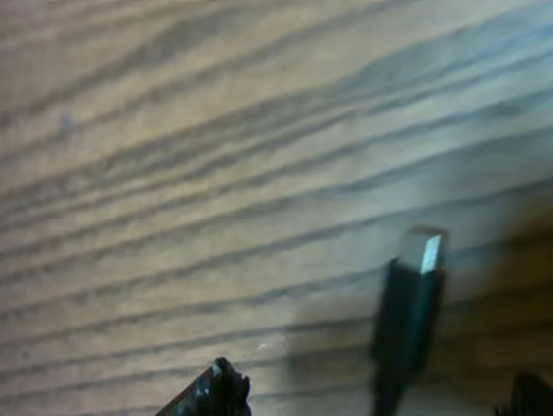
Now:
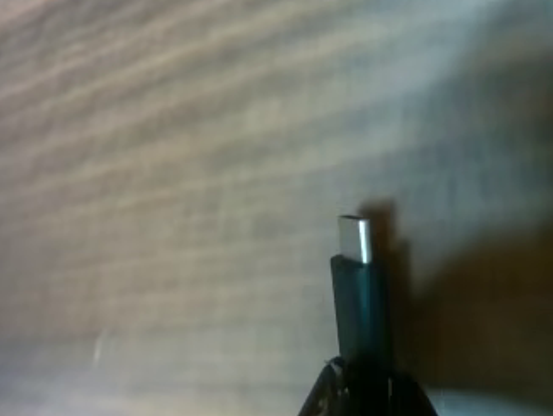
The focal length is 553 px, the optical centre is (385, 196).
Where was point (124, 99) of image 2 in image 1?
[179, 239]
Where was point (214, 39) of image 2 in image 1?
[268, 195]
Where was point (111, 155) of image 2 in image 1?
[160, 287]
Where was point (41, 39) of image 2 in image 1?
[107, 182]
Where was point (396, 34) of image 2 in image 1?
[427, 203]
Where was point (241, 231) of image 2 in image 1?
[279, 363]
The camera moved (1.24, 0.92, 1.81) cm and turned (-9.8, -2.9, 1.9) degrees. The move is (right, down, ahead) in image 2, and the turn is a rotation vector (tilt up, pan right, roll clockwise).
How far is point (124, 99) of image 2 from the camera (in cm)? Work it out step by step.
Same point in image 1: (179, 239)
Lens distortion: small
With the camera's turn undone = (179, 239) rotated by (9.8, 2.9, -1.9) degrees = (210, 151)
Parallax in x = 210 - 124 = 86 px
Pixels from centre = 210 - 385 = -175 px
Depth = (focal length × move right - pixels from centre × move ahead) / parallax = (553 × 1.24 - (-175) × 1.81) / 86 = (685.72 - (-316.75)) / 86 = 1002.47 / 86 = 11.7 cm
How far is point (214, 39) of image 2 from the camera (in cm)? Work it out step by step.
Same point in image 1: (268, 195)
Lens distortion: small
With the camera's turn undone = (268, 195) rotated by (9.8, 2.9, -1.9) degrees = (294, 103)
Parallax in x = 294 - 214 = 80 px
Pixels from centre = 294 - 385 = -91 px
Depth = (focal length × move right - pixels from centre × move ahead) / parallax = (553 × 1.24 - (-91) × 1.81) / 80 = (685.72 - (-164.71)) / 80 = 850.43 / 80 = 10.6 cm
